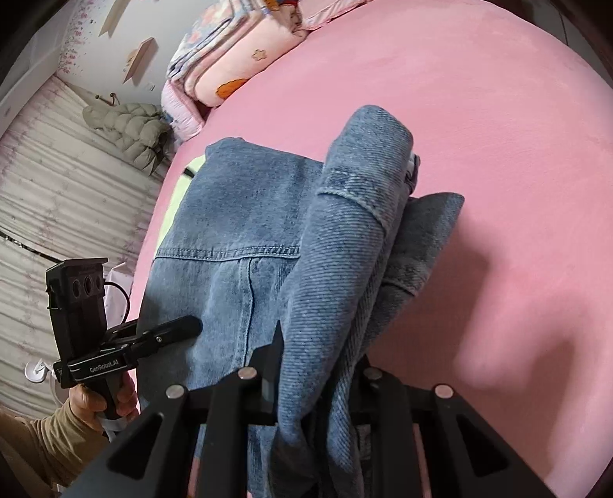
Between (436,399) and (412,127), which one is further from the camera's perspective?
(412,127)

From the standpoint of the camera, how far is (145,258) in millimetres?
862

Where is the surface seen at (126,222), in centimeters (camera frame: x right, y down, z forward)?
(-154.8, -26.2, 162.6)

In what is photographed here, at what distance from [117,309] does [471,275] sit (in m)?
1.546

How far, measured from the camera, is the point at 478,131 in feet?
0.589

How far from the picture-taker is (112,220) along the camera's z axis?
1510 millimetres

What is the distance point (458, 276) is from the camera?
15.4cm

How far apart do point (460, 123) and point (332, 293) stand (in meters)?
0.255

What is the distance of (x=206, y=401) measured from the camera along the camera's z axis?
63mm

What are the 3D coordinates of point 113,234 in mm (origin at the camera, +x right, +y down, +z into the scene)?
(-1619, -155, 1516)

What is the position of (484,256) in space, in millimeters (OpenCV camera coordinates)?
(135, 3, 144)

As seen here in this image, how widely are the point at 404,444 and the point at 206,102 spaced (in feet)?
4.705

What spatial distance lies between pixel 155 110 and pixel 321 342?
2228mm

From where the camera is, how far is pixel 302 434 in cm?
6.5

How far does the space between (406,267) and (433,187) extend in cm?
13.5

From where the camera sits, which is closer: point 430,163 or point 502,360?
point 502,360

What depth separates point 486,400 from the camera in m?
0.104

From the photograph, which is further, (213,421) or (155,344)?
(155,344)

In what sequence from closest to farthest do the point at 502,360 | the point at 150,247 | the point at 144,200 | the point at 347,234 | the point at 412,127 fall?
the point at 347,234
the point at 502,360
the point at 412,127
the point at 150,247
the point at 144,200

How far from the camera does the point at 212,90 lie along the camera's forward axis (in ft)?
3.152

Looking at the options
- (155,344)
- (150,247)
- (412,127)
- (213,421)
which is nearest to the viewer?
(213,421)

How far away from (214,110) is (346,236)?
137.4 cm

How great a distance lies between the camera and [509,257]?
0.129 meters
